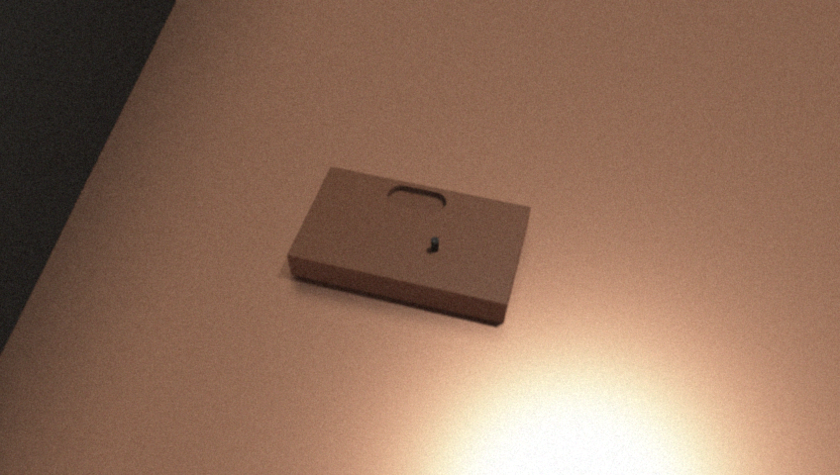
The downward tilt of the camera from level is 51 deg.
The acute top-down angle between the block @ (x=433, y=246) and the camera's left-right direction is 16 deg.
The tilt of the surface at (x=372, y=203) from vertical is 90 deg.
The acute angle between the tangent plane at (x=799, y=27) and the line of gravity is 90 deg.
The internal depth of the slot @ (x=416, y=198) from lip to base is 0.007 m.
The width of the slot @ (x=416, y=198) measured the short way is 0.024 m.
